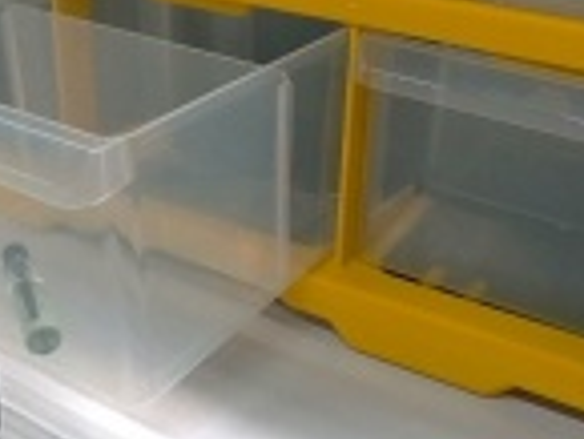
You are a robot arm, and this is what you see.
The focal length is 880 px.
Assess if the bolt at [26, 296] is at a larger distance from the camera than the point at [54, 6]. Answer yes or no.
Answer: no
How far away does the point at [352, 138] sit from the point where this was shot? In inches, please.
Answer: 10.7 inches
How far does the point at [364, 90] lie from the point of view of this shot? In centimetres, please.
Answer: 26.6 centimetres
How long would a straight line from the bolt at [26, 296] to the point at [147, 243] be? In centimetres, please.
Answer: 4.8 centimetres
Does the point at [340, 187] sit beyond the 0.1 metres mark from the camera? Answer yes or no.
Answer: yes
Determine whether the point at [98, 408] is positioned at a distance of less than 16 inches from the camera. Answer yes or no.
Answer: yes
